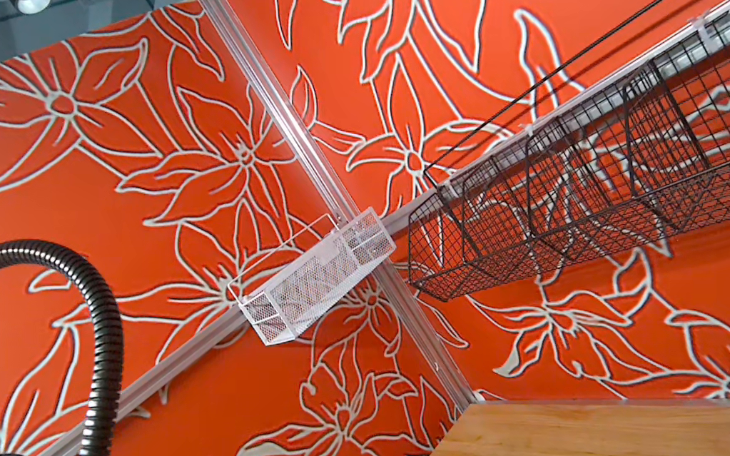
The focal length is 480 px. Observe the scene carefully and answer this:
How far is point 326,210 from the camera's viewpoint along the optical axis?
3.225 ft

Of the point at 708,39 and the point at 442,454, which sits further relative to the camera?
the point at 442,454

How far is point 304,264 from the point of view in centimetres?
80.2

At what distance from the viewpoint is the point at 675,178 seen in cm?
52.5

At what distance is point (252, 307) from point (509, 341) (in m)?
0.455

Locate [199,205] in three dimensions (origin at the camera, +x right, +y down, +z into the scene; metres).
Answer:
(-0.292, -0.034, 0.851)

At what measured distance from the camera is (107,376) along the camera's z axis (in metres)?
0.176

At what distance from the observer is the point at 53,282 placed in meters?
0.704

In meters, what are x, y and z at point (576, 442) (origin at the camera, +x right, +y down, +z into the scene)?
(0.310, 0.294, 0.677)

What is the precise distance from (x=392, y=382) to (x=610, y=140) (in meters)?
0.589

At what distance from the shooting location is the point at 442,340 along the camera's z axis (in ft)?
3.248

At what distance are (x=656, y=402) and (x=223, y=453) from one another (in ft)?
2.172

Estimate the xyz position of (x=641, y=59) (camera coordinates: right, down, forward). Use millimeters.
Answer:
(266, -148, 487)

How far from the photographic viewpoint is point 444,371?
998 millimetres

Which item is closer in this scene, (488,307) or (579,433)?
(579,433)

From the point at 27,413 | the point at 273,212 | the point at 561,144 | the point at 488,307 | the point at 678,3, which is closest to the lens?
the point at 678,3

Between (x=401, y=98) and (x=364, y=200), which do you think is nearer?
(x=401, y=98)

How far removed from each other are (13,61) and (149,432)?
571 mm

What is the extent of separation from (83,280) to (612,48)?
20.98 inches

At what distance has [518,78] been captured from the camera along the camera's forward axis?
24.05 inches

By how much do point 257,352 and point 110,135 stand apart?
0.414 m

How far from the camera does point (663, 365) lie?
0.653m

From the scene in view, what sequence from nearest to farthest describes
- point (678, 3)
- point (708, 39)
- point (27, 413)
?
1. point (708, 39)
2. point (678, 3)
3. point (27, 413)
